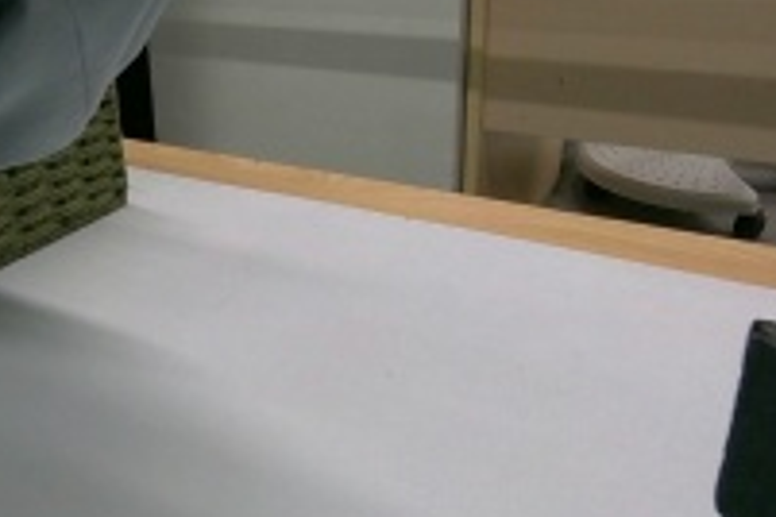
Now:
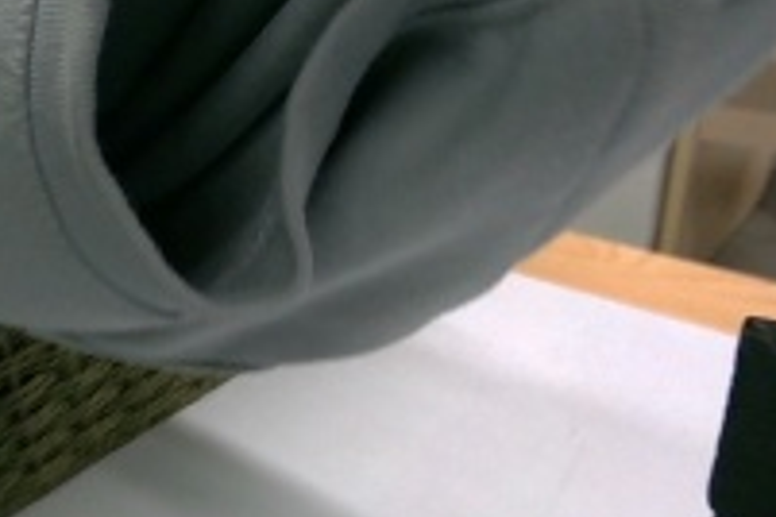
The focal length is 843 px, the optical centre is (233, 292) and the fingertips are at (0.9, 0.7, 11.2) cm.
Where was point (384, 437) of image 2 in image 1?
[119, 282]
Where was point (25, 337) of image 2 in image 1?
out of view
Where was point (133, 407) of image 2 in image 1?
out of view
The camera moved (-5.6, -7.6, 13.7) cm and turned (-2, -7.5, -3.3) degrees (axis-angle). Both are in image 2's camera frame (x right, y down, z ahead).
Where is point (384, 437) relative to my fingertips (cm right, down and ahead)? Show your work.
Same point in image 1: (119, 282)
Lens distortion: small
Without the rotation = (119, 282) rotated by (2, 7.5, 3.3) degrees = (232, 249)
Parallax in y = 249 - 437 = -188 px
Pixels from centre = 249 - 292 = -43 px
Depth = (focal length * move down - pixels from centre * move ahead) / parallax = (843 * (-7.6) - (-43) * 13.7) / (-188) = (-6406.8 - (-589.1)) / (-188) = -5817.7 / (-188) = 30.9 cm
Right of the camera = (x - centre x) * depth / focal length = (384 - 233) * 30.9 / 843 = 5.5 cm
Down from the camera = (y - centre y) * depth / focal length = (437 - 292) * 30.9 / 843 = 5.3 cm
Offset = (right, down, depth) - fingertips = (5.5, 5.3, 30.9) - (0.9, 0.7, 11.2) = (4.6, 4.6, 19.7) cm
Is that point where the fingertips would close? no
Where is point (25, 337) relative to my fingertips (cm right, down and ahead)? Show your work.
Same point in image 1: out of view, so can't triangulate
Depth by eye: about 27.1 cm
Right of the camera = (x - centre x) * depth / focal length = (25 - 233) * 27.1 / 843 = -6.7 cm
Down from the camera = (y - centre y) * depth / focal length = (337 - 292) * 27.1 / 843 = 1.4 cm
Offset = (right, down, depth) - fingertips = (-6.7, 1.4, 27.1) - (0.9, 0.7, 11.2) = (-7.6, 0.7, 15.9) cm
Is that point where the fingertips would close? no
